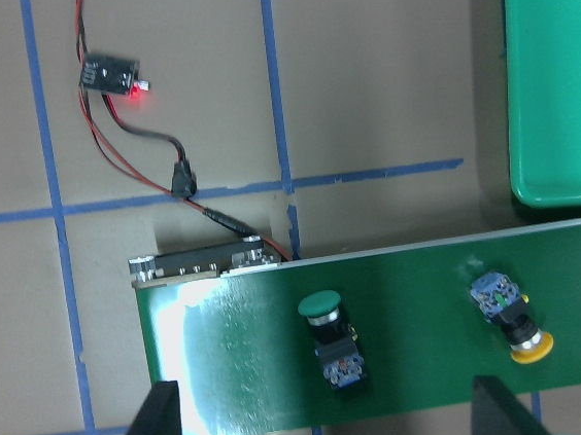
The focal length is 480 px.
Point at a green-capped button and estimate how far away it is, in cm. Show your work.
Position in the image: (321, 302)
Edges: (298, 311), (340, 297)
Size in the image = sqrt((340 - 298)**2 + (311 - 297)**2) = 44 px
True size ~ 4.0 cm
Distance from the camera = focal length * true size / size in the image = 480 * 4.0 / 44 = 43.6 cm
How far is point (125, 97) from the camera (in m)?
0.487
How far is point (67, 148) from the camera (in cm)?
49.0
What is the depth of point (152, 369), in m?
0.434
